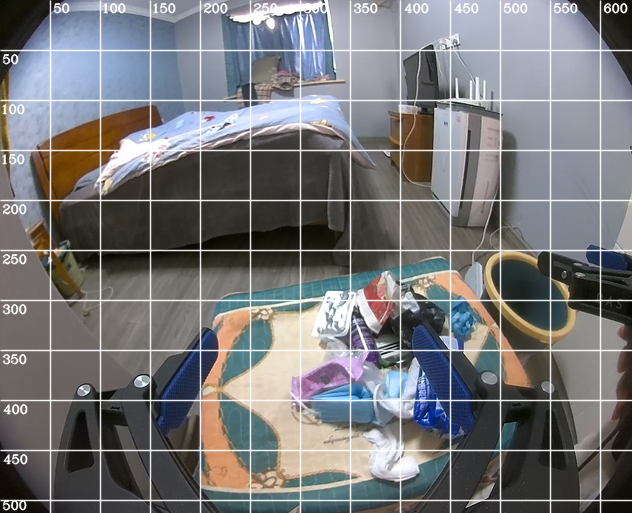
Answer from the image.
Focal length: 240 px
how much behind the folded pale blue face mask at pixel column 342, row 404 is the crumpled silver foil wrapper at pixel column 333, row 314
That's about 14.6cm.

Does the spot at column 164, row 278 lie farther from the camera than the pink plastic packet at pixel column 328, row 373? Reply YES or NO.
YES

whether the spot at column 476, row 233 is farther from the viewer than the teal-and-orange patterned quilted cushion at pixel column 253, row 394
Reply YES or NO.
YES

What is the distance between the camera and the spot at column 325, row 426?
About 27.1cm.

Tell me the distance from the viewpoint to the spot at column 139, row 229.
Around 96.6cm.

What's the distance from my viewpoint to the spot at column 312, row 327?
I'd estimate 41.3cm.

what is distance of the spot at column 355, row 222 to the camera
88.5cm from the camera.

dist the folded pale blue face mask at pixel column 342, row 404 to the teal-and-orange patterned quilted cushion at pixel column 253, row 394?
About 14.2cm, straight-line.

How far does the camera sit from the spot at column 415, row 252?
I'd estimate 93.3cm.

